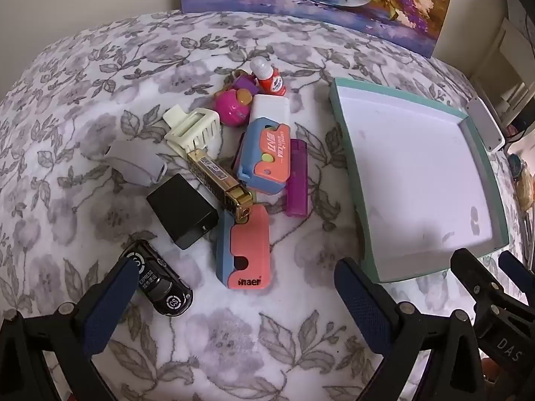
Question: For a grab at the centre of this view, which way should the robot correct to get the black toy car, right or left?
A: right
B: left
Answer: B

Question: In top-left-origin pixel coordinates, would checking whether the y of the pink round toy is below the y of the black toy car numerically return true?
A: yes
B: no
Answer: A

